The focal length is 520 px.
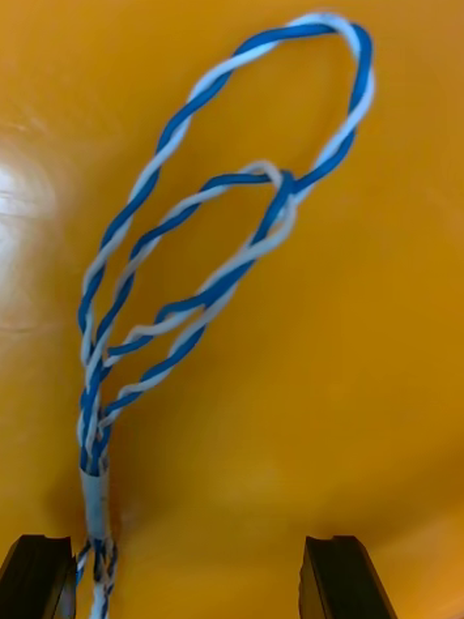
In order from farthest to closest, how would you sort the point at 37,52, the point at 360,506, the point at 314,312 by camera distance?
1. the point at 360,506
2. the point at 314,312
3. the point at 37,52

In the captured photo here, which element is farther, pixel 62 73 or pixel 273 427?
pixel 273 427

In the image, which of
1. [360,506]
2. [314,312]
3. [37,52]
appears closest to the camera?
[37,52]

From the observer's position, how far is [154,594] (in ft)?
0.396

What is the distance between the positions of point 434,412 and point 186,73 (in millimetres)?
67

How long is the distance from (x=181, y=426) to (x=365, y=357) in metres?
0.034

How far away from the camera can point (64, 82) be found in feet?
0.197

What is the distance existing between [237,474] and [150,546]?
0.098ft

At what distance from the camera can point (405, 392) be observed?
0.289ft

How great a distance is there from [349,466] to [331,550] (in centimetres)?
1.6

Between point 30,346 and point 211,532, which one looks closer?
point 30,346

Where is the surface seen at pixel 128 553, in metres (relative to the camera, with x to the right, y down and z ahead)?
(-0.023, 0.053, 0.111)

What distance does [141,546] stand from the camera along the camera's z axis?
0.362ft

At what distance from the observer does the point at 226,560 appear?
0.372 ft

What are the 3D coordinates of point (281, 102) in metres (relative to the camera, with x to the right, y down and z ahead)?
(0.006, -0.025, 0.062)

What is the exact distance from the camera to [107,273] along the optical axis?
0.074m

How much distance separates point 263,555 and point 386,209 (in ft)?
0.263

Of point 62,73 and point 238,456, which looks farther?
point 238,456

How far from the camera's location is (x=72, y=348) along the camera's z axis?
8.1 centimetres

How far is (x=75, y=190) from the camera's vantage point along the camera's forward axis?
2.64 inches

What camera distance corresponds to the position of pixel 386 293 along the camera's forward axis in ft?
0.254

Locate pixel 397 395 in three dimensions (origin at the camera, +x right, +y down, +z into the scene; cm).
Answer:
(2.7, 1.4, 8.8)
